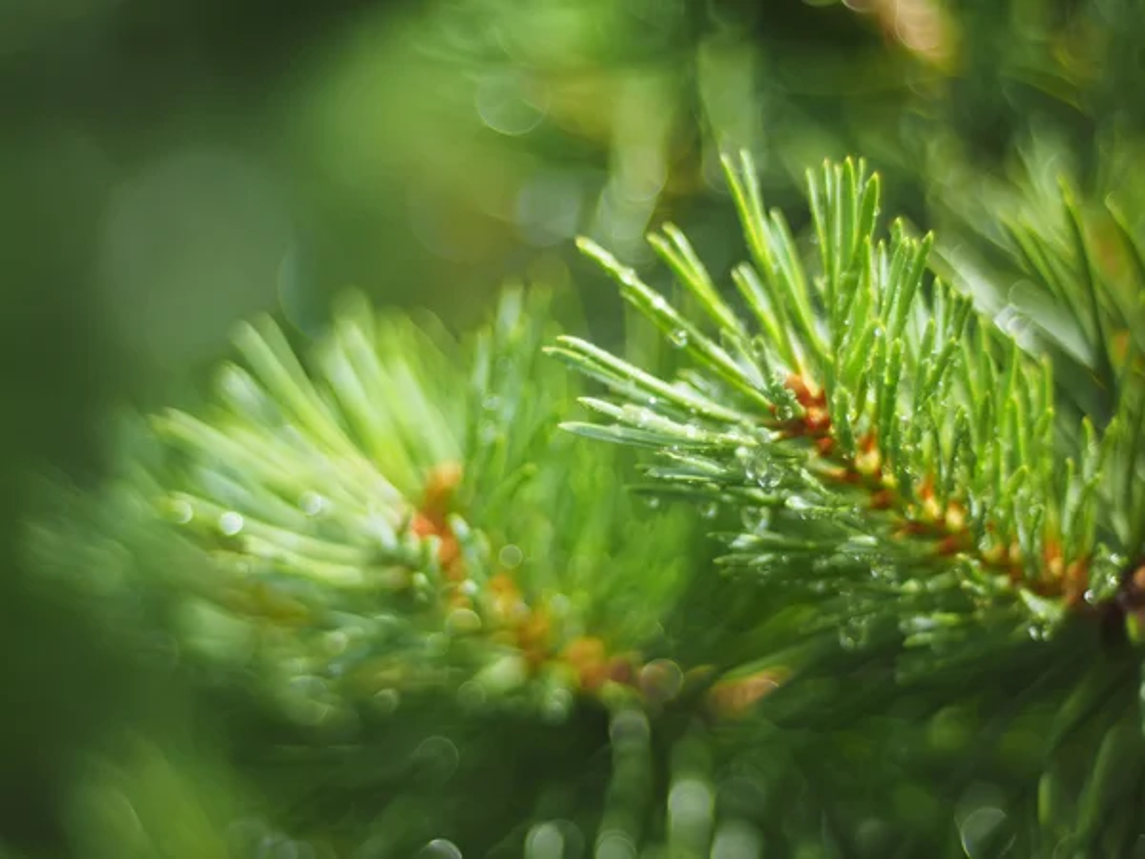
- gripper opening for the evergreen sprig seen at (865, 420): 4.6 centimeters
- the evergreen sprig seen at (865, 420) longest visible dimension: 8.5 centimeters
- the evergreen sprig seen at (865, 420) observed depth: 23.5 centimeters
